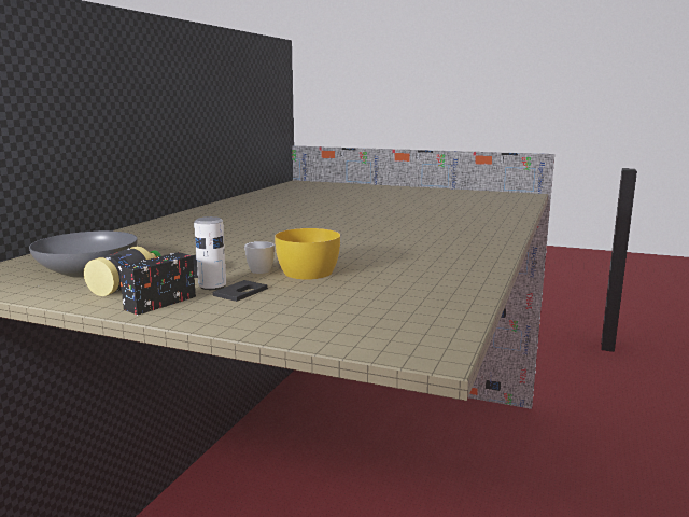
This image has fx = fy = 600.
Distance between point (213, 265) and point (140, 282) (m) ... 0.16
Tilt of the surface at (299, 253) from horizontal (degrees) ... 85
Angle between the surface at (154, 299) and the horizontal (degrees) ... 90
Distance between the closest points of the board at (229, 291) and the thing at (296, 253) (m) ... 0.07
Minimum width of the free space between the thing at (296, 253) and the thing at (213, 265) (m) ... 0.11
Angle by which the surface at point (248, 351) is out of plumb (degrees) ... 0
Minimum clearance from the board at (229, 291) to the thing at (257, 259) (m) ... 0.07
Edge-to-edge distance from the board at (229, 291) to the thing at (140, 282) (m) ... 0.03
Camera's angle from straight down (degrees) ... 75
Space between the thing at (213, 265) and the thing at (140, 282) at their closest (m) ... 0.04
